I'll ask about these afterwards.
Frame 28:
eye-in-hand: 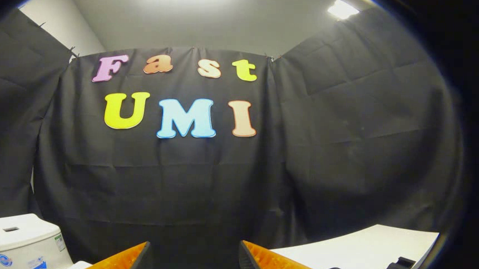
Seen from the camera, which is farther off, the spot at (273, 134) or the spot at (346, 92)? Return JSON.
{"estimate": "spot at (273, 134)"}
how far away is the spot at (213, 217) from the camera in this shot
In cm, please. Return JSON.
{"estimate_cm": 96.9}
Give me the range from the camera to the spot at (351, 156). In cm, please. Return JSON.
{"estimate_cm": 86.0}
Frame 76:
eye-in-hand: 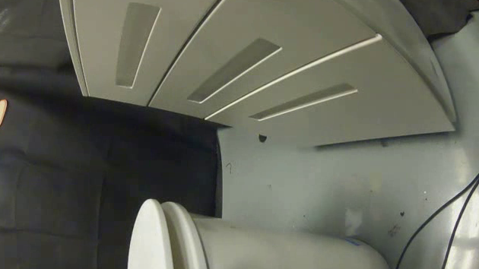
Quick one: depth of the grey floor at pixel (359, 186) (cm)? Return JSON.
{"estimate_cm": 49.6}
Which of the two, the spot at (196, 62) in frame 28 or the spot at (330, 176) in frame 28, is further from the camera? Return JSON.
{"estimate": "spot at (196, 62) in frame 28"}
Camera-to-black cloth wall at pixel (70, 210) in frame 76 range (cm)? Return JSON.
{"estimate_cm": 78.9}
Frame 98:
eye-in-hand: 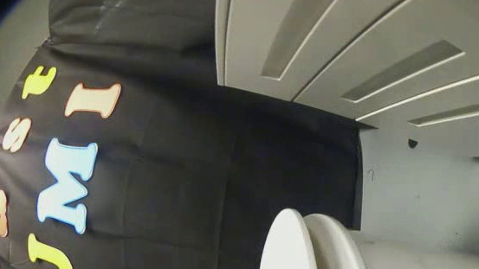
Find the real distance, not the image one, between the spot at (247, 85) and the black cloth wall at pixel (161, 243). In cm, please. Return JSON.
{"estimate_cm": 78.4}
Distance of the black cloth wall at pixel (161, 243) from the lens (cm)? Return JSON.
{"estimate_cm": 95.1}
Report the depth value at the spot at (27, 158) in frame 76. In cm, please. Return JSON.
{"estimate_cm": 76.7}
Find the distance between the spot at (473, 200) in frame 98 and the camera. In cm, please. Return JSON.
{"estimate_cm": 43.0}
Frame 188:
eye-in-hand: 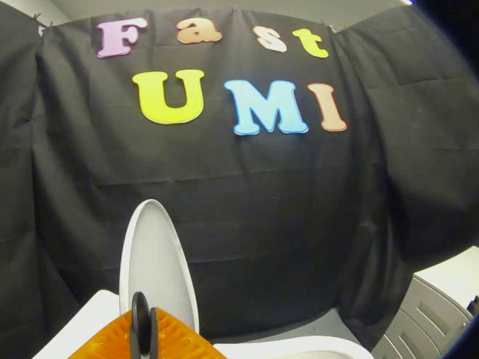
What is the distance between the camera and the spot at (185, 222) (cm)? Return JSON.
{"estimate_cm": 98.1}
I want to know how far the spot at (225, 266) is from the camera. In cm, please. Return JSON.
{"estimate_cm": 101.2}
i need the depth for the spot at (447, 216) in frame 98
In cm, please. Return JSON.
{"estimate_cm": 49.6}
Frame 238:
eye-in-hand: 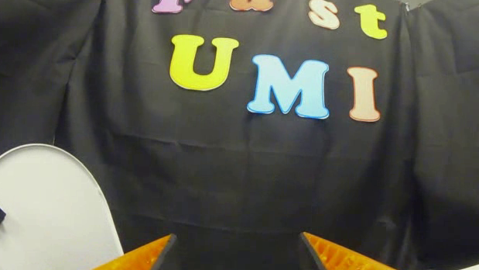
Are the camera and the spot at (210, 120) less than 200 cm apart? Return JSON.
{"estimate": true}
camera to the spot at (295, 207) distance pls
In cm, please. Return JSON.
{"estimate_cm": 104.1}
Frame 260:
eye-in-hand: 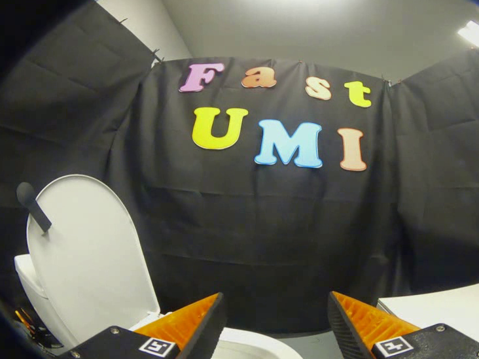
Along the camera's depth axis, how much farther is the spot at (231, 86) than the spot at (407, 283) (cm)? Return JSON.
{"estimate_cm": 55.6}
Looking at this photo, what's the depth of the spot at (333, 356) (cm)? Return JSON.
{"estimate_cm": 62.6}
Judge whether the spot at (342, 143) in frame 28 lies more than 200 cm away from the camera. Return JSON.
{"estimate": false}
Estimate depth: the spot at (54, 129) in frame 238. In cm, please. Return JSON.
{"estimate_cm": 96.8}
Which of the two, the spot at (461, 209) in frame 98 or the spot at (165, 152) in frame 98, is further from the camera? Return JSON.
{"estimate": "spot at (165, 152) in frame 98"}
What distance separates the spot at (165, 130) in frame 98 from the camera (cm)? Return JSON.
{"estimate_cm": 109.2}
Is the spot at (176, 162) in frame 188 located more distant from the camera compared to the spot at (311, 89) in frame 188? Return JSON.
{"estimate": false}
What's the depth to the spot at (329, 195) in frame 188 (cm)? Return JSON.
{"estimate_cm": 118.4}
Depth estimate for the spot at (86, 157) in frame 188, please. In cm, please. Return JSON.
{"estimate_cm": 87.1}
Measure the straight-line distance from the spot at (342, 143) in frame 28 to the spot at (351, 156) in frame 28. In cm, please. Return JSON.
{"estimate_cm": 10.0}
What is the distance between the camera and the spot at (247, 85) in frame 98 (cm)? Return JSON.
{"estimate_cm": 43.9}
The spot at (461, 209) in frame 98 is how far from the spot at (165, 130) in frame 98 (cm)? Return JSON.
{"estimate_cm": 102.0}
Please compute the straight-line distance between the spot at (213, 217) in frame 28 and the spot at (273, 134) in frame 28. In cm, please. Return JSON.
{"estimate_cm": 75.0}
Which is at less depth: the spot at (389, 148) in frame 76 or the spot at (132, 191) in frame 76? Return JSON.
{"estimate": "spot at (389, 148) in frame 76"}
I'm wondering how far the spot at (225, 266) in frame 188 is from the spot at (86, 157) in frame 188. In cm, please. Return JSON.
{"estimate_cm": 79.3}
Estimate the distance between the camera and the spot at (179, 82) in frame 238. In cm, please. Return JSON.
{"estimate_cm": 111.5}
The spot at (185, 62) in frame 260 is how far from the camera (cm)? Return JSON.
{"estimate_cm": 139.0}
